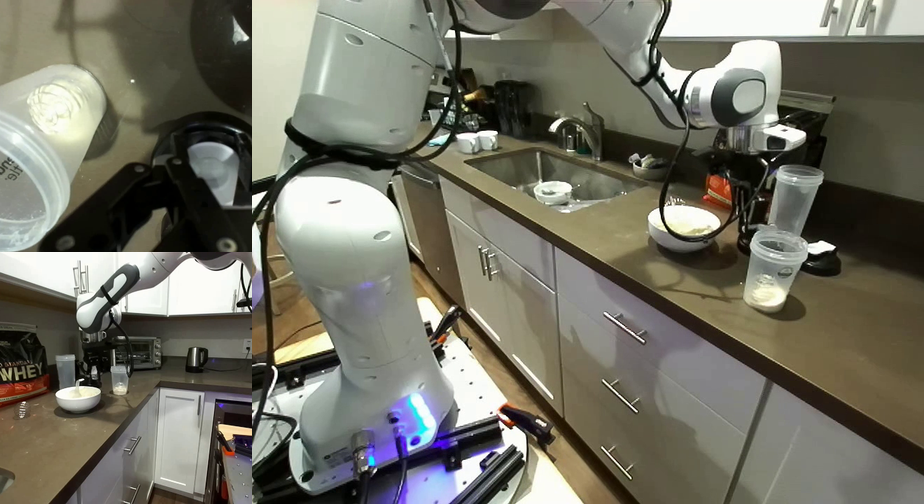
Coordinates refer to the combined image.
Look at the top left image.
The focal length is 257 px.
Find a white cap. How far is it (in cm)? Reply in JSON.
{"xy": [214, 175], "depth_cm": 17.5}
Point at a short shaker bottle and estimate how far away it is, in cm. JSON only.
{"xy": [38, 147], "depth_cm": 13.2}
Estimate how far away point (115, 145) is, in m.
0.28
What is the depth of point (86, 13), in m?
0.22
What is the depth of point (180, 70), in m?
0.24
